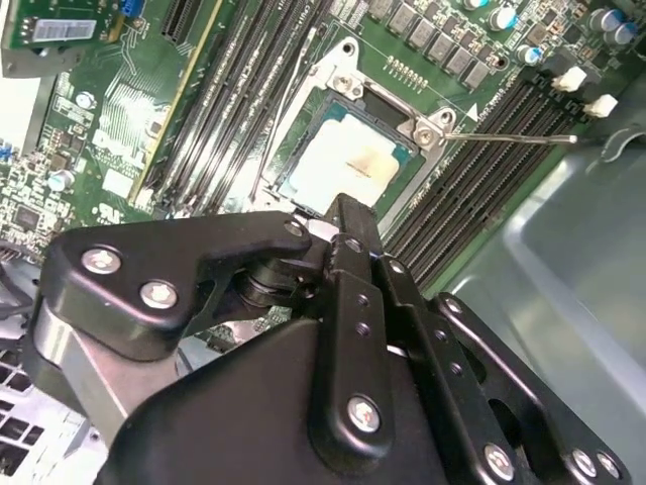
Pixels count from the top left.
Question: Camera distance of pixel (x=52, y=105)? Answer in mm.
Answer: Close to 190 millimetres.

Question: Camera distance of the cpu seen at (x=348, y=163)? Answer in mm.
Answer: Close to 195 millimetres.

Question: Camera distance of pixel (x=224, y=161)? Answer in mm.
Answer: Close to 201 millimetres.

Question: Camera distance of pixel (x=42, y=163)? Answer in mm.
Answer: Close to 203 millimetres.

Question: Camera distance of pixel (x=304, y=287)? Answer in mm.
Answer: Close to 115 millimetres.

Question: Camera distance of pixel (x=588, y=280)? Answer in mm.
Answer: Close to 162 millimetres.

Question: What is the distance between the camera and pixel (x=397, y=121)? Answer in mm.
Answer: I'd say 192 millimetres.

